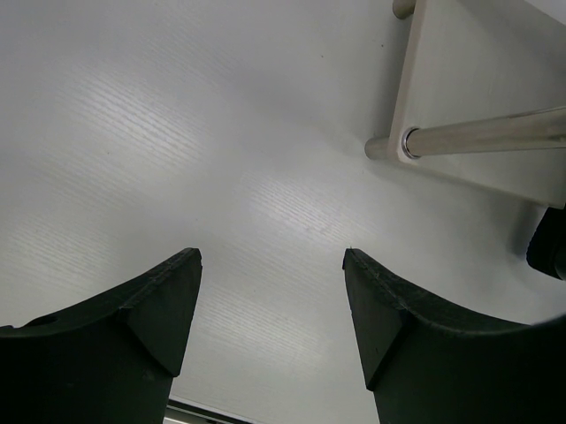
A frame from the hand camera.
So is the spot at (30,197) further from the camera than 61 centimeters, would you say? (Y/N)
N

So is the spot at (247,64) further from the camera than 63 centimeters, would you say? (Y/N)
N

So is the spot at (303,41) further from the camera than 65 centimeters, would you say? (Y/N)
N

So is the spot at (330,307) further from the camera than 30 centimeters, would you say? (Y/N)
Y

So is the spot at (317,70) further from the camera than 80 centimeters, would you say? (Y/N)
N

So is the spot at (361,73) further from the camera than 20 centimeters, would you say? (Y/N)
Y

